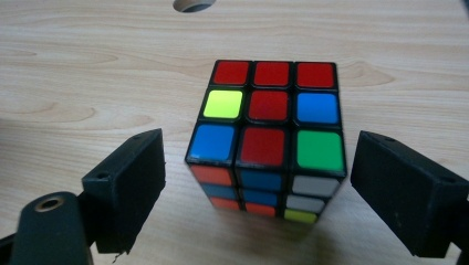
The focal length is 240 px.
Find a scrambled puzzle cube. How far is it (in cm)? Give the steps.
Position in the image: (266, 155)
Edges: (191, 140), (343, 142)
Span in the image = √((343 - 191)² + (142 - 140)²) = 152 px
Real span ≈ 4.9 cm
Distance from the camera = focal length × real span / span in the image = 240 × 4.9 / 152 = 7.7 cm
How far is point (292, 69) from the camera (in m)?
0.093
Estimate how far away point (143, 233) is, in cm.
13.0
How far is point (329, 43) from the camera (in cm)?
19.7
